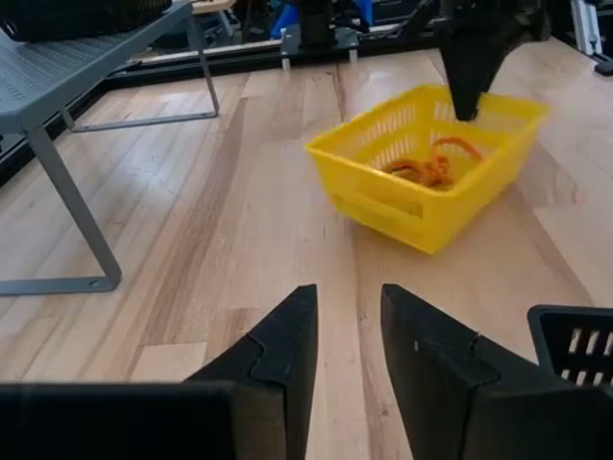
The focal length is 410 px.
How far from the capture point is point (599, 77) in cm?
48.3

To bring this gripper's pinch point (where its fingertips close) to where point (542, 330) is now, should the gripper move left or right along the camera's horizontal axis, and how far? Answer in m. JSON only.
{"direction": "right", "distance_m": 0.086}

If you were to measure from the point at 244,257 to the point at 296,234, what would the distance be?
0.147 ft

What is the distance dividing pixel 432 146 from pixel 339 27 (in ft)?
1.39

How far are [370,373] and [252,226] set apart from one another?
0.17 meters

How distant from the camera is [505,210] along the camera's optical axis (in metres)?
0.31

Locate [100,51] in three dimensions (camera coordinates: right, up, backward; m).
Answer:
(-0.157, 0.136, -0.317)

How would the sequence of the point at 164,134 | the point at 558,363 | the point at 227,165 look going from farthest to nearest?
the point at 164,134, the point at 227,165, the point at 558,363

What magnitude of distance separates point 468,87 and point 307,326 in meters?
0.30

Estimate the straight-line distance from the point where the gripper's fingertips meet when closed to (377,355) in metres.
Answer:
0.13

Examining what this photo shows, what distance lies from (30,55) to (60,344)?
0.791 feet

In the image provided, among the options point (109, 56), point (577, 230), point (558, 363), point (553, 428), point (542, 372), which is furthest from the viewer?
point (109, 56)

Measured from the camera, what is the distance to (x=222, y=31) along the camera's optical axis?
2.23 m

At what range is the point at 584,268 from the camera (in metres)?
0.26

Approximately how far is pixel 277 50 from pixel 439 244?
1.758 feet

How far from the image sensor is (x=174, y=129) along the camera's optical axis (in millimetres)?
533

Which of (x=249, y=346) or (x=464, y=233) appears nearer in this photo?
(x=249, y=346)

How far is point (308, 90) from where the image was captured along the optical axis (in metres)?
0.57

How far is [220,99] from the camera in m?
0.60

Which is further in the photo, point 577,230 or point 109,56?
point 109,56

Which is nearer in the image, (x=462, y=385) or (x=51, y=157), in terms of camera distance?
(x=462, y=385)

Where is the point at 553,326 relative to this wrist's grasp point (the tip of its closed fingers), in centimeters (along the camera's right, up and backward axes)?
(9.3, -2.1, -6.4)

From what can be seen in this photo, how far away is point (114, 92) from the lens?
696 millimetres

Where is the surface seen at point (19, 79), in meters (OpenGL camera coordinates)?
(-0.192, 0.101, -0.279)

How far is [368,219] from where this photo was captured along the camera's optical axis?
0.987 feet

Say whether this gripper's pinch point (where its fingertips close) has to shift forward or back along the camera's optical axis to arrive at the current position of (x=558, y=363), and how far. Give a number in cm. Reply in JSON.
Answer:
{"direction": "forward", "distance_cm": 7.0}

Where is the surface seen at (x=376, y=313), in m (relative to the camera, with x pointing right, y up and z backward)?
(0.043, -0.051, -0.253)
